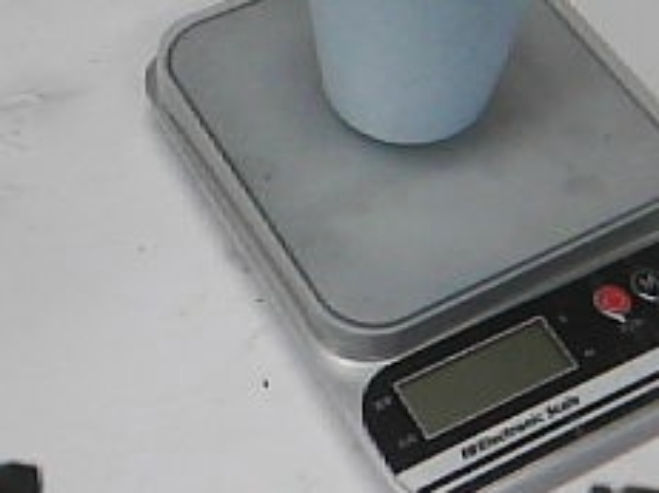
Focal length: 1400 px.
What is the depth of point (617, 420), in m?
0.419
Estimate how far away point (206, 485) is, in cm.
42.2
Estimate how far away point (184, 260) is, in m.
0.470
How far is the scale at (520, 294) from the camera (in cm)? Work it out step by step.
True span ~ 14.3 cm
Edge pixels: (286, 310), (644, 92)
Apparent span = sqrt((644 - 286)**2 + (310 - 92)**2) = 419 px
Depth = focal length * true span / apparent span = 1400 * 14.3 / 419 = 47.8 cm
